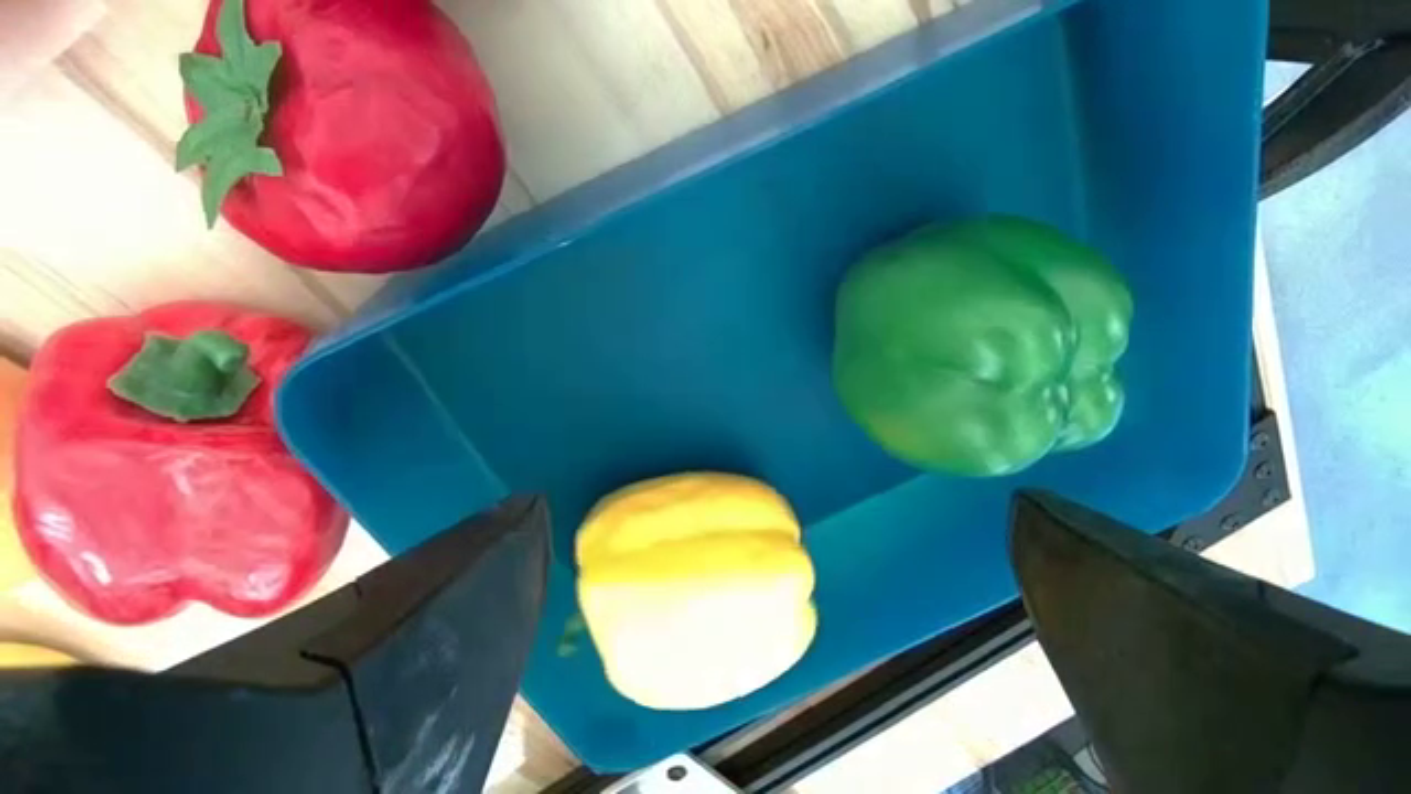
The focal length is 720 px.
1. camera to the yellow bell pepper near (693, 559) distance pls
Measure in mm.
227 millimeters.
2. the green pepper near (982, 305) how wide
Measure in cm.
7.9 centimeters.
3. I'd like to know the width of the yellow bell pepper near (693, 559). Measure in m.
0.076 meters.
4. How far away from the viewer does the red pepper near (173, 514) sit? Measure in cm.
17.3 centimeters.
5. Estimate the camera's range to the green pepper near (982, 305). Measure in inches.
7.5 inches.
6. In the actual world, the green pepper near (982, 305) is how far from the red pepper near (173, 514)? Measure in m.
0.210 meters.
